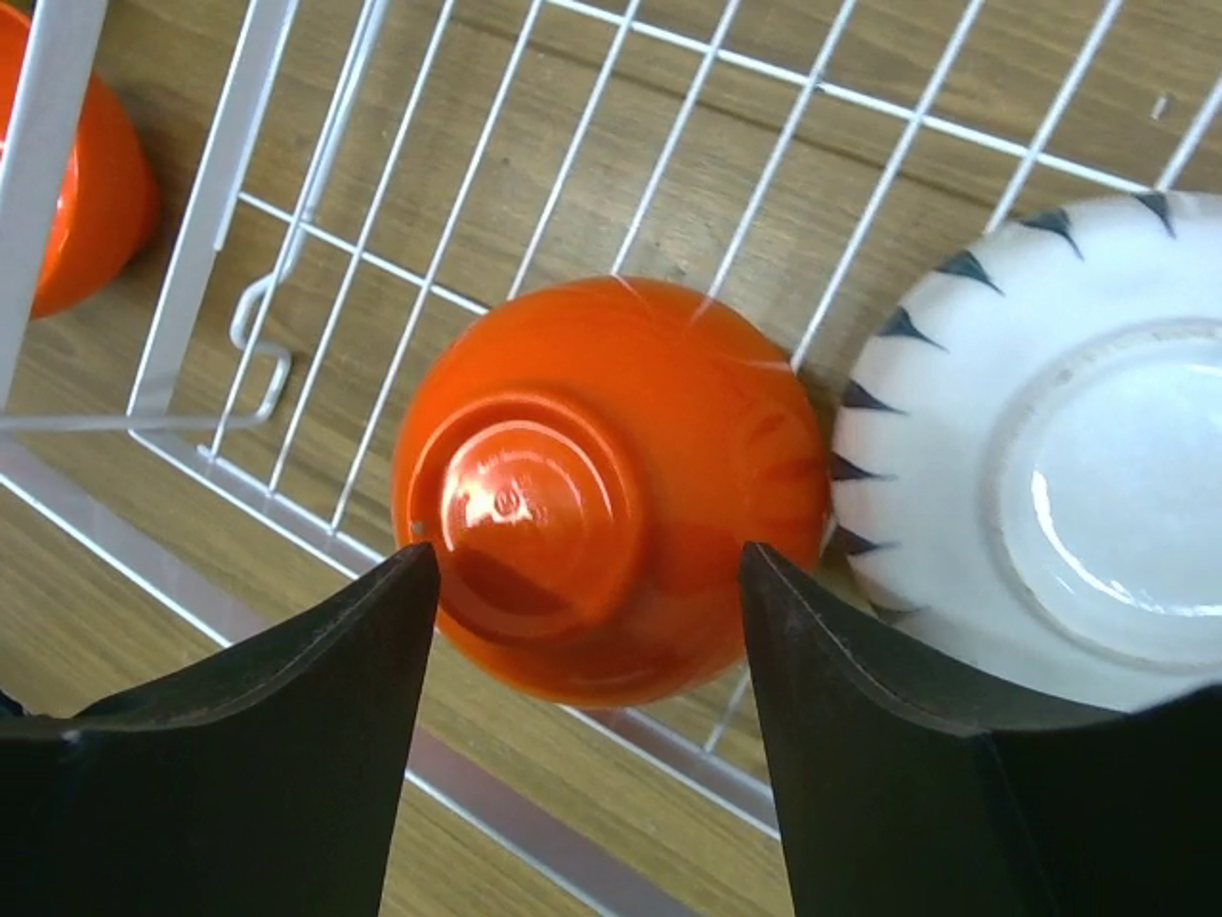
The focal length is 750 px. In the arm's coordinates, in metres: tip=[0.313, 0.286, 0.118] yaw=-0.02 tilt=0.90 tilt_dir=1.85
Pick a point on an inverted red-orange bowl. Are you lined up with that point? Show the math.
Inverted red-orange bowl: at (611, 488)
Spot straight below the gripper: (585, 561)
Offset right in the picture ≈ 0.008 m
Offset up in the picture ≈ 0.015 m
Picture right, in the arm's axes = (cos(yaw), sin(yaw)) = (cos(-0.02), sin(-0.02)) = (1.000, -0.020)
Picture up, in the arm's axes = (-sin(yaw), cos(yaw)) = (0.020, 1.000)
Move = offset right * picture right + offset up * picture up = 0.008 * (1.000, -0.020) + 0.015 * (0.020, 1.000) = (0.008, 0.015) m
Goal = tip + move = (0.313, 0.286) + (0.008, 0.015) = (0.321, 0.301) m
Distance to move = sqrt(0.008^2 + 0.015^2) = 0.017 m
Lined up (within 0.02 m)? 0.017 < 0.02, so yes
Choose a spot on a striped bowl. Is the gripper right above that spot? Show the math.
Striped bowl: at (1070, 461)
Spot straight below the gripper: (585, 561)
Offset right in the picture ≈ 0.085 m
Offset up in the picture ≈ 0.020 m
Picture right, in the arm's axes = (cos(yaw), sin(yaw)) = (cos(-0.02), sin(-0.02)) = (1.000, -0.020)
Picture up, in the arm's axes = (-sin(yaw), cos(yaw)) = (0.020, 1.000)
Move = offset right * picture right + offset up * picture up = 0.085 * (1.000, -0.020) + 0.020 * (0.020, 1.000) = (0.085, 0.018) m
Goal = tip + move = (0.313, 0.286) + (0.085, 0.018) = (0.398, 0.304) m
Distance to move = sqrt(0.085^2 + 0.018^2) = 0.087 m
Lined up (within 0.02 m)? 0.087 >= 0.02, so no
